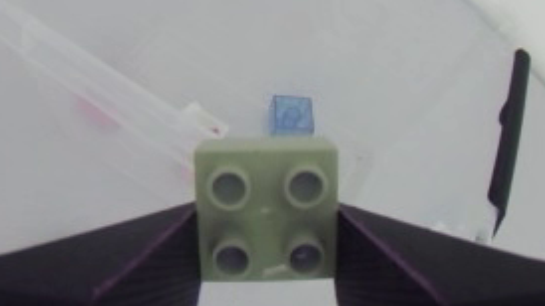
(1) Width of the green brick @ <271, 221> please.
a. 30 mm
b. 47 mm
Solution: a. 30 mm
